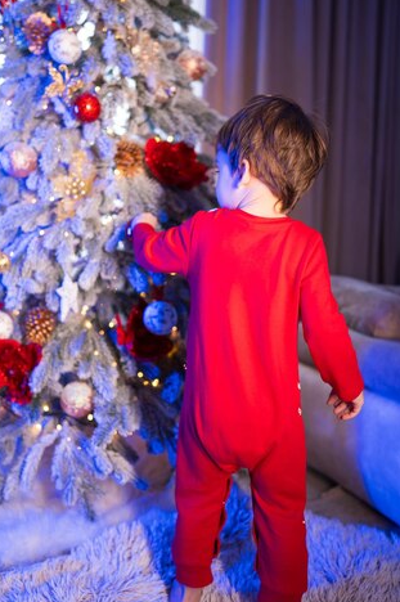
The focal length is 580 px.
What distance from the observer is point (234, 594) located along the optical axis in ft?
4.41

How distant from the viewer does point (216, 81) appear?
2.66 m

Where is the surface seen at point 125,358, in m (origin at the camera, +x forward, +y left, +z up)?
(1.56, 0.20, -0.15)

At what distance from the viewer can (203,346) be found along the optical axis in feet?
3.94

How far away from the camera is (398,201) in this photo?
132 inches

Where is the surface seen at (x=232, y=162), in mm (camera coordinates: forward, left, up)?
(1189, -66, 285)

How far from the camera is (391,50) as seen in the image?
3.10 metres

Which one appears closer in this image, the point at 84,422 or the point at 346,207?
the point at 84,422

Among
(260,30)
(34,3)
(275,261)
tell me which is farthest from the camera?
(260,30)

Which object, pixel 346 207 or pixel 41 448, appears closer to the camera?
pixel 41 448

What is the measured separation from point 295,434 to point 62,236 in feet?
2.43

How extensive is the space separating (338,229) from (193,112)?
5.57ft

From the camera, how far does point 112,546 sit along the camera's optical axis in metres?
1.47

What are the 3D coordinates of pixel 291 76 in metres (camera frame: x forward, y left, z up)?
(2.84, -0.45, 1.10)

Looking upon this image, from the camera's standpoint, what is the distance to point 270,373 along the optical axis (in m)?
1.18

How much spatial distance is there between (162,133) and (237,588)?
1.20m

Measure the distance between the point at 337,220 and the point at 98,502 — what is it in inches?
79.0

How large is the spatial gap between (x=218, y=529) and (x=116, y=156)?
94 cm

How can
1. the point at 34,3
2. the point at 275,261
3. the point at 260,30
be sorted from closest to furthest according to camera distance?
the point at 275,261
the point at 34,3
the point at 260,30

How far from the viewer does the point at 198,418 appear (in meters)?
1.20

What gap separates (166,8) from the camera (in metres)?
1.62

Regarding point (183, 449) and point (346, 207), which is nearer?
point (183, 449)

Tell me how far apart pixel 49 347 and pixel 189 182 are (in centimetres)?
57
